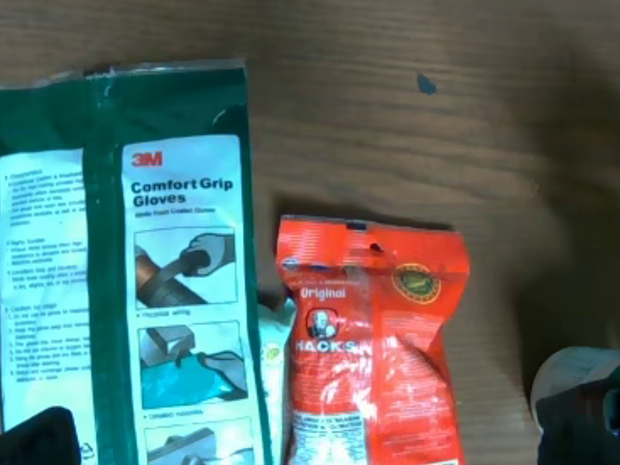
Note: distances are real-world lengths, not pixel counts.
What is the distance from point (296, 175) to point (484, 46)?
0.157m

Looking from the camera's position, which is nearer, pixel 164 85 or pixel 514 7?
pixel 164 85

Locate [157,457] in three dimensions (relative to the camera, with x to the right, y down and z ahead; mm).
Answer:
(-73, 108, 259)

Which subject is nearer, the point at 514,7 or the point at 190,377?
the point at 190,377

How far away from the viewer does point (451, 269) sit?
1.040 ft

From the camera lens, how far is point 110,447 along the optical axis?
26.0 cm

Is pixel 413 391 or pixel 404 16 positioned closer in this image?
pixel 413 391

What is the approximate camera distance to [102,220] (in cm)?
27.5

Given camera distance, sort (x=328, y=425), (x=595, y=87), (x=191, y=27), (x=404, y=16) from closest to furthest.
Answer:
1. (x=328, y=425)
2. (x=191, y=27)
3. (x=404, y=16)
4. (x=595, y=87)

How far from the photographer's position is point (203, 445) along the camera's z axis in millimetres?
261

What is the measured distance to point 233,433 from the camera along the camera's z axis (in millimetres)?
262

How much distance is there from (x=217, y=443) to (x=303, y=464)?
2.08 inches

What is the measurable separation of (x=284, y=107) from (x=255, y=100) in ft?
0.058

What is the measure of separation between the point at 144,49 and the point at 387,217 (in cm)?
17.4

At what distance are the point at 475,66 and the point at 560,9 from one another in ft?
0.267

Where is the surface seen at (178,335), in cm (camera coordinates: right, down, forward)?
(-6.4, 5.0, 26.5)

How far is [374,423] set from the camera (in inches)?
11.50

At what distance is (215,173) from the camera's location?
0.921ft

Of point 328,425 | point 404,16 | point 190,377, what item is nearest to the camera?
point 190,377

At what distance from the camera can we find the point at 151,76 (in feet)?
0.968

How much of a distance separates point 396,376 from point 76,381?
16.3 cm

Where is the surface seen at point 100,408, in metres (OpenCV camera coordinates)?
(-0.102, 0.085, 0.262)

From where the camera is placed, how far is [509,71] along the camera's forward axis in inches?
14.51
